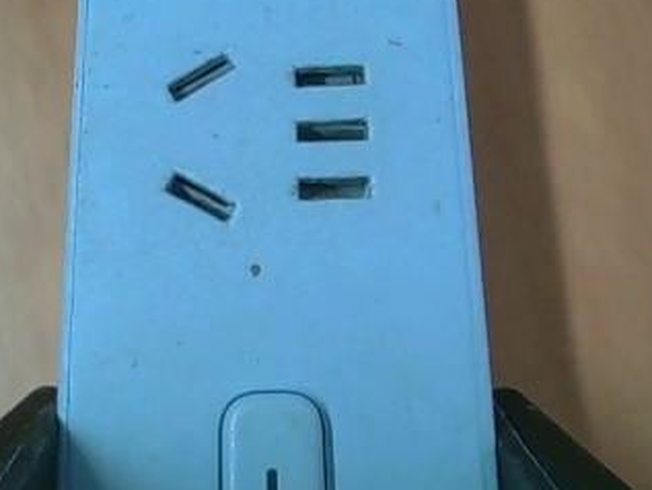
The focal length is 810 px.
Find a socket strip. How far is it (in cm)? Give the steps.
Location: (276, 68)
Edge pixels: (73, 150), (469, 150)
Apparent size = 469 - 73 = 396 px
Actual size ≈ 4.4 cm
Distance from the camera = focal length * actual size / apparent size = 810 * 4.4 / 396 = 9.0 cm
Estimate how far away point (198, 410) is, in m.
0.081
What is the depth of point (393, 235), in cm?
8.5
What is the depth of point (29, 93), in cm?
12.1
